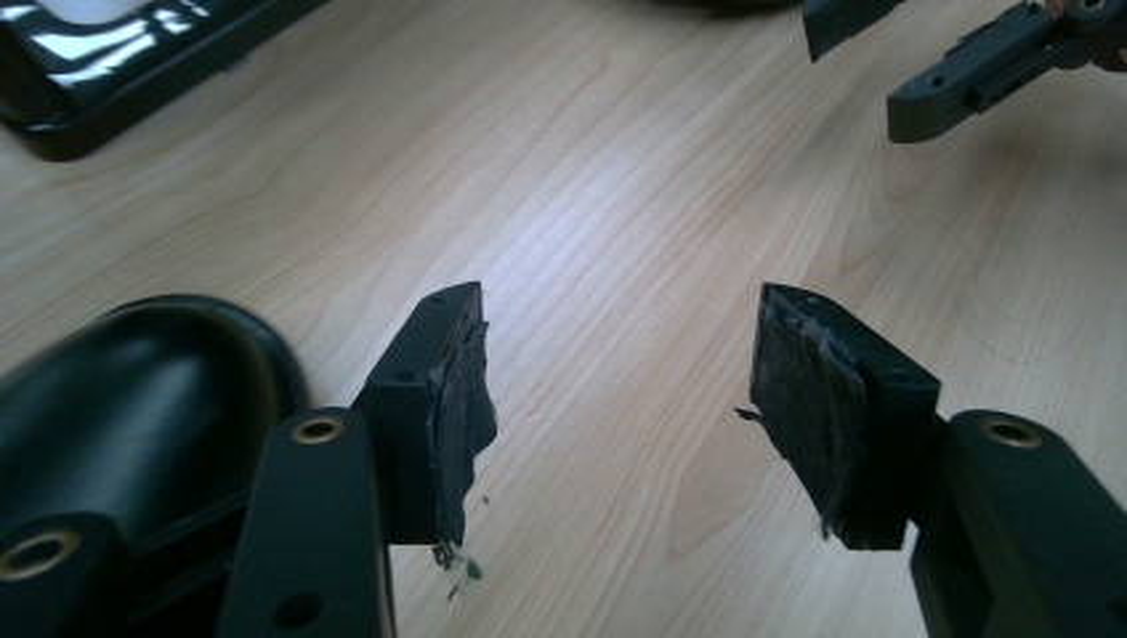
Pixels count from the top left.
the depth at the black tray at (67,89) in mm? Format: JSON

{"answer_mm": 182}

